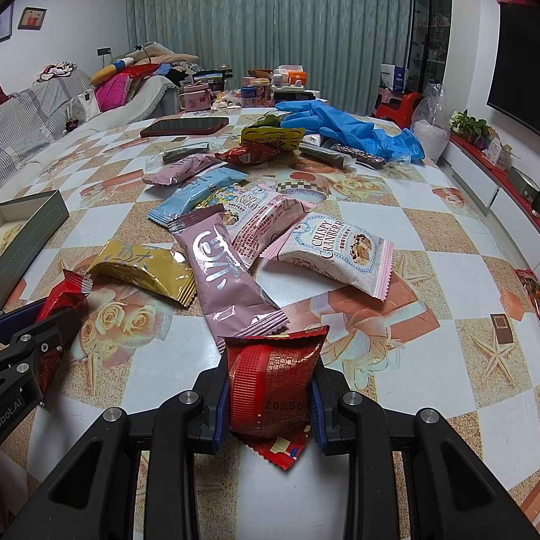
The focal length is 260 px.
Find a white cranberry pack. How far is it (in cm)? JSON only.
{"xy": [335, 249], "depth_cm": 14.8}
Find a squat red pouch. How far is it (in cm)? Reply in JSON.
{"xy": [273, 382], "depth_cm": 8.5}
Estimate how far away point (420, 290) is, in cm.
15.2
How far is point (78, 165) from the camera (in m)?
0.319
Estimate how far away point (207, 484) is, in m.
0.084
